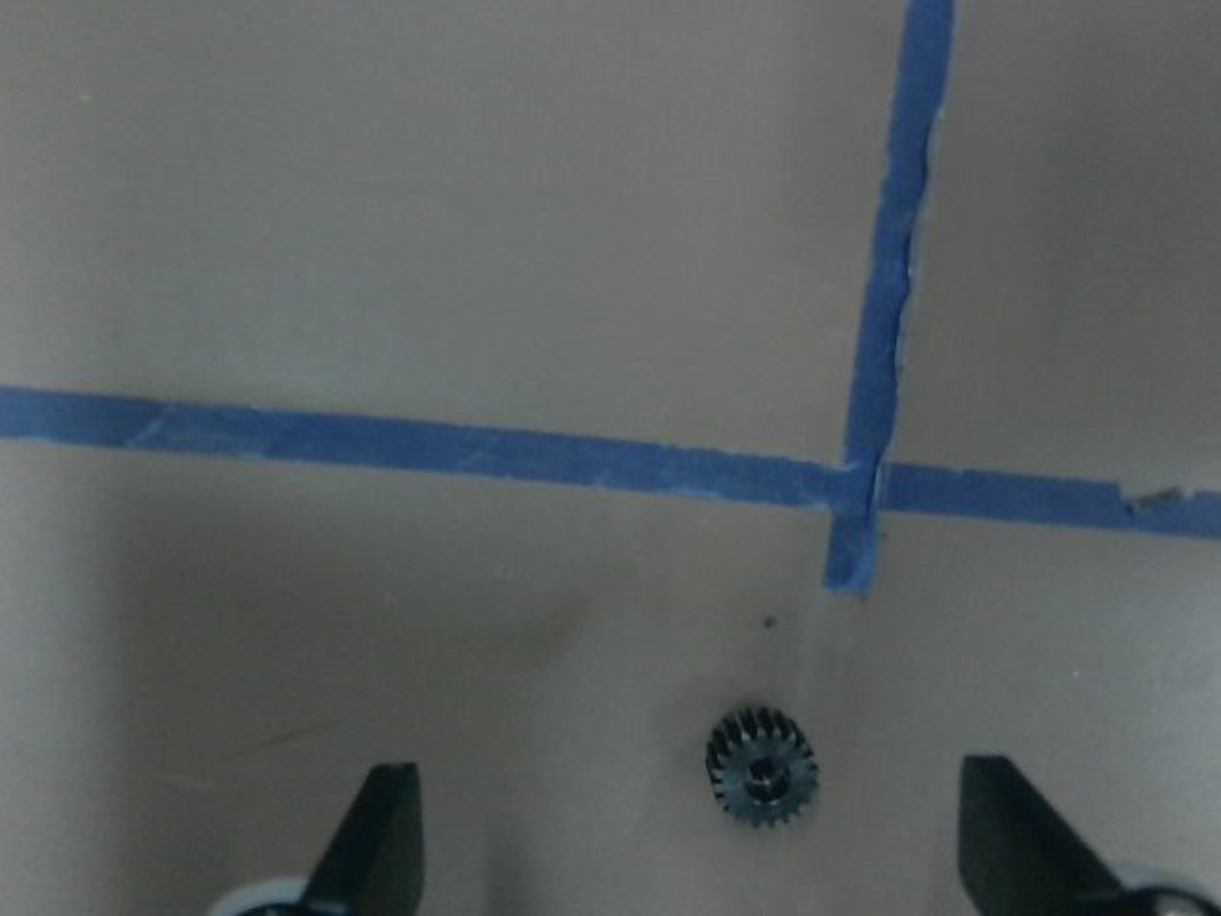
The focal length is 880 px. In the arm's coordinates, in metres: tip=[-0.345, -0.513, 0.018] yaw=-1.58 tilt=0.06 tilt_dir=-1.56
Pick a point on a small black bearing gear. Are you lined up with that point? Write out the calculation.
Small black bearing gear: pixel (760, 758)
Where the gripper would land: (668, 722)
Gap right in the image ~ 0.018 m
Gap up in the image ~ -0.006 m
Image right, in the arm's axes = (cos(yaw), sin(yaw)) = (cos(-1.58), sin(-1.58)) = (-0.009, -1.000)
Image up, in the arm's axes = (-sin(yaw), cos(yaw)) = (1.000, -0.009)
Move = gap right * image right + gap up * image up = 0.018 * (-0.009, -1.000) + (-0.006) * (1.000, -0.009) = (-0.006, -0.018) m
Target = tip + move = (-0.345, -0.513) + (-0.006, -0.018) = (-0.351, -0.531) m
Distance to move = sqrt((-0.006)**2 + (-0.018)**2) = 0.019 m
Lined up (within 0.02 m)? 0.019 < 0.02, so yes
